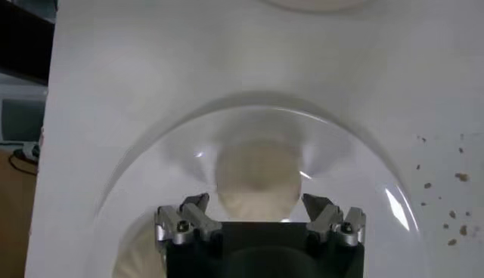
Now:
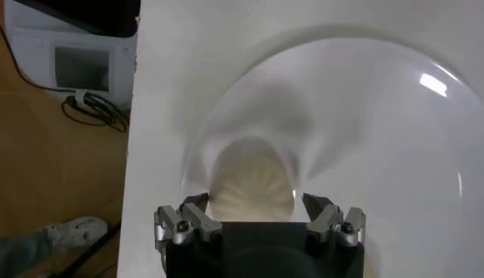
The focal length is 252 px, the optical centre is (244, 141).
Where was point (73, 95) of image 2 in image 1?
[21, 148]
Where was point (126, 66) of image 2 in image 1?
hidden
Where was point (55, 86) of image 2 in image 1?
[1, 140]
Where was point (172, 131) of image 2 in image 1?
[80, 206]
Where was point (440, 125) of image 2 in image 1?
[351, 184]
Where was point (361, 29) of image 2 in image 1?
[270, 93]
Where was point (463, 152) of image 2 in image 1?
[375, 210]
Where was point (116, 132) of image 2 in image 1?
hidden
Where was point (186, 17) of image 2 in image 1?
[96, 89]
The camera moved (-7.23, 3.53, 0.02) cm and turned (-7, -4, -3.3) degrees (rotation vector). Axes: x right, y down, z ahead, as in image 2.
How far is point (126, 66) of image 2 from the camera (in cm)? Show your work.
Match in image 1: hidden, so can't triangulate
Depth ~ 76.6 cm
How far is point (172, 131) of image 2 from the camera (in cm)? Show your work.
Match in image 1: (80, 206)
Lens distortion: small
Corrected for the turn = (80, 206) rotated by (7, 4, 3.3) degrees = (105, 164)
Parallax in x = 105 - 172 = -67 px
Pixels from centre = 105 - 244 = -139 px
Depth = (focal length * move right - pixels from centre * move ahead) / parallax = (252 * (-7.23) - (-139) * 0.02) / (-67) = (-1821.96 - (-2.78)) / (-67) = -1819.18 / (-67) = 27.2 cm
